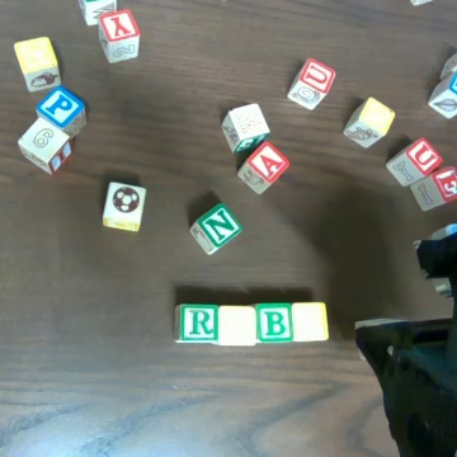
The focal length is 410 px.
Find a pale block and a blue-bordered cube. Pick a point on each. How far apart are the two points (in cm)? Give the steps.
Pale block: at (119, 33), depth ≈ 36.6 cm
Blue-bordered cube: at (60, 108), depth ≈ 33.9 cm
Gap in the image plane ≈ 8.7 cm
Depth gap = 36.6 - 33.9 = 2.7 cm
Total distance = √(gap in the image plane² + depth gap²) = √(8.7² + 2.7²) = 9.1 cm
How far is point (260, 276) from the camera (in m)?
0.365
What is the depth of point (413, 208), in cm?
40.6
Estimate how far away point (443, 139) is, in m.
0.433
